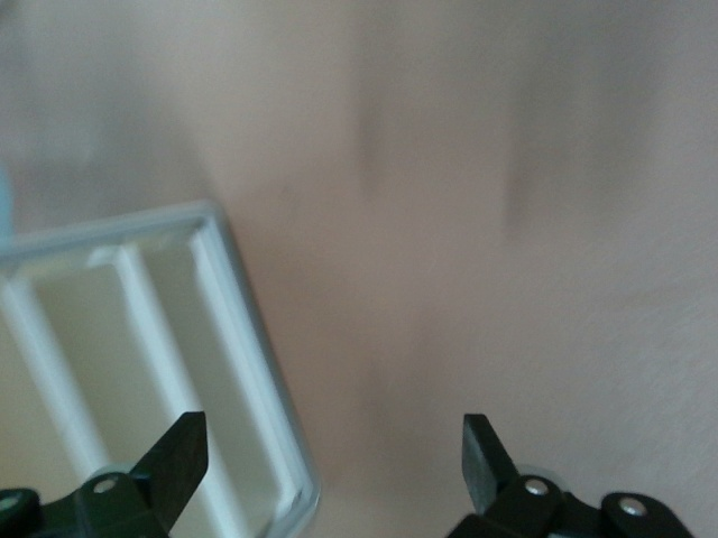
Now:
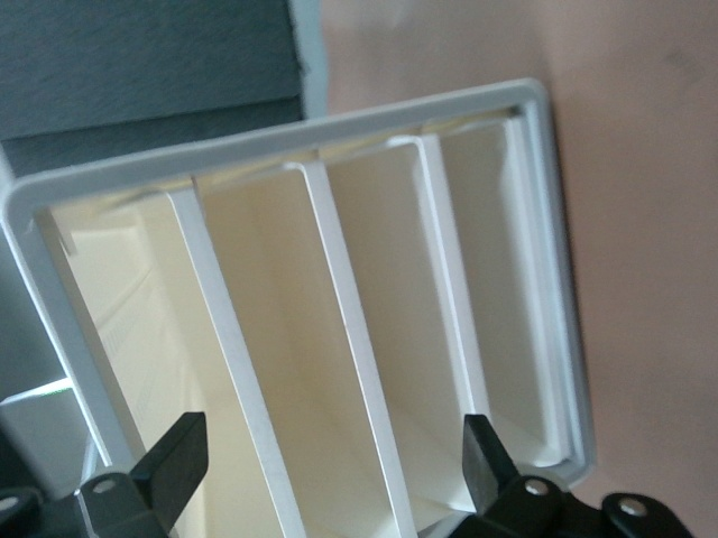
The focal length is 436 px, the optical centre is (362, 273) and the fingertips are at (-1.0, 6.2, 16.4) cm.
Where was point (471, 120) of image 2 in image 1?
[166, 231]
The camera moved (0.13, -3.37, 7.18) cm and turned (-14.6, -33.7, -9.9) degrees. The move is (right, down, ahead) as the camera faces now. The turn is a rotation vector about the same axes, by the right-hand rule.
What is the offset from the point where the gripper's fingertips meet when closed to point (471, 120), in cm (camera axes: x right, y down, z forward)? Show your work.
Match in image 1: (166, 231)
Lens distortion: small, but the shift is too small to rely on once the turn is undone
Depth ≈ 26.2 cm
Right of the camera = (x - centre x) × depth / focal length = (471 - 362) × 26.2 / 436 = 6.5 cm
Down from the camera = (y - centre y) × depth / focal length = (120 - 273) × 26.2 / 436 = -9.2 cm
Offset = (right, down, depth) - fingertips = (6.5, -9.2, 26.2) - (-1.0, 6.2, 16.4) = (7.5, -15.4, 9.8) cm
Between the fingers? no
